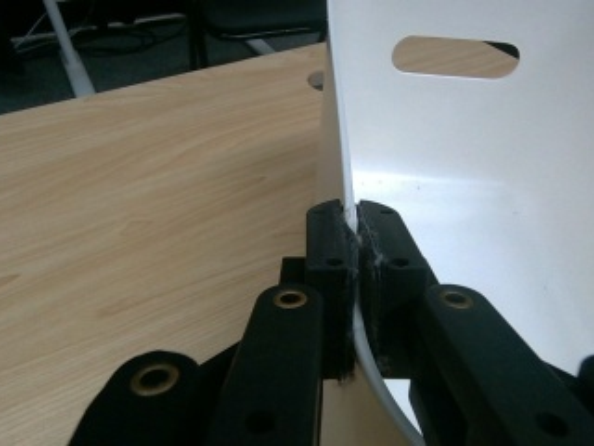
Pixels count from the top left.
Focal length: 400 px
Q: how far away is the white bin at (x=513, y=186) from the camera in this shot
Tell me briefly.
A: Roughly 11.9 inches from the viewpoint.
Q: Is the camera more than 40 inches away from the point at (x=104, y=25)?
A: Yes.
Q: i need the depth for the point at (x=301, y=236)
Tell me briefly.
A: Roughly 11.1 inches from the viewpoint.
